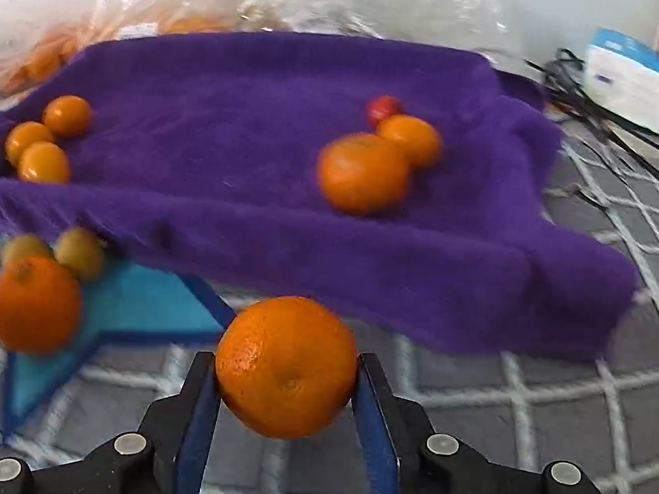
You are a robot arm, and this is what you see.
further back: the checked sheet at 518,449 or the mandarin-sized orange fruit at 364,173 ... The mandarin-sized orange fruit.
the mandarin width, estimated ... 37 millimetres.
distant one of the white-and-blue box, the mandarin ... The white-and-blue box.
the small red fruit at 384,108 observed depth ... 228 millimetres.
